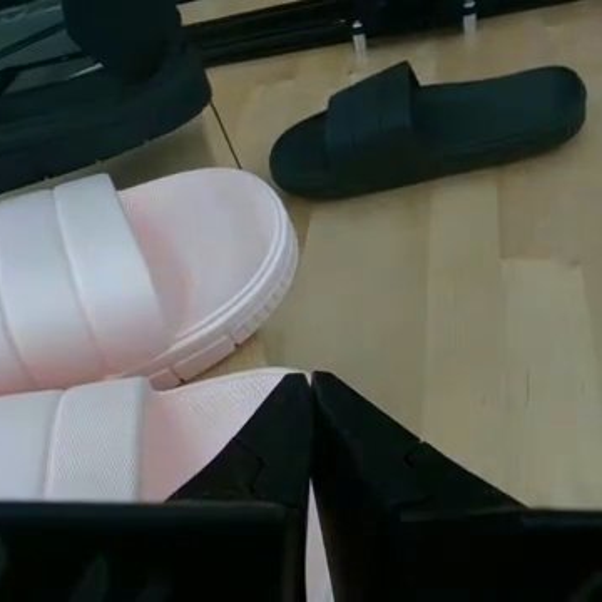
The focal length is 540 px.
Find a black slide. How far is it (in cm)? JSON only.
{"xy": [402, 132], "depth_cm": 38.8}
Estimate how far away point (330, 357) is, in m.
0.36
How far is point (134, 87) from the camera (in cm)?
23.5
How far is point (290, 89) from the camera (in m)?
0.56
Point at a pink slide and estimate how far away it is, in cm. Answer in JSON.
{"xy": [91, 283], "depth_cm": 17.2}
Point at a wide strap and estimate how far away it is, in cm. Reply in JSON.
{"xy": [39, 298], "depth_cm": 17.2}
